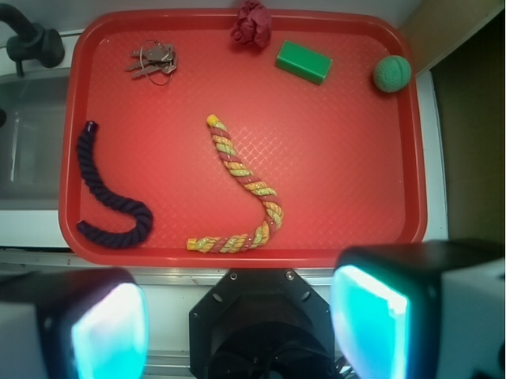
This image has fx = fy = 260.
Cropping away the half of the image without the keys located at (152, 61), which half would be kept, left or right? left
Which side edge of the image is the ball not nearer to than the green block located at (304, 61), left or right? left
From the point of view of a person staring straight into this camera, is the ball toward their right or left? left
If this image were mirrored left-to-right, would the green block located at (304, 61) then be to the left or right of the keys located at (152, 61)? left
